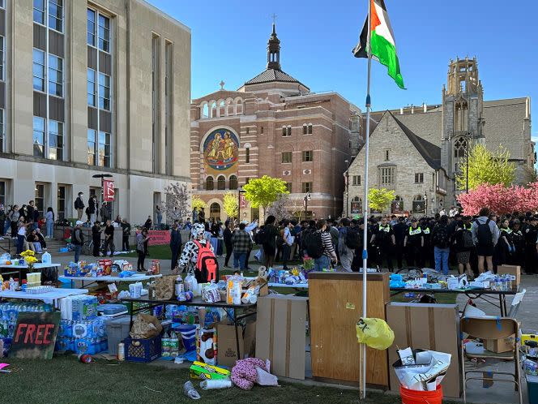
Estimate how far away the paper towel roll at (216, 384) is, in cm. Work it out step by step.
Edge pixels: (199, 385), (231, 383)
True size ~ 38.2 cm
Size in pixels = sqrt((231 - 199)**2 + (385 - 383)**2) = 32 px
Focal length ~ 530 px
Distance = focal length * true size / size in pixels = 530 * 38.2 / 32 = 632.7 cm
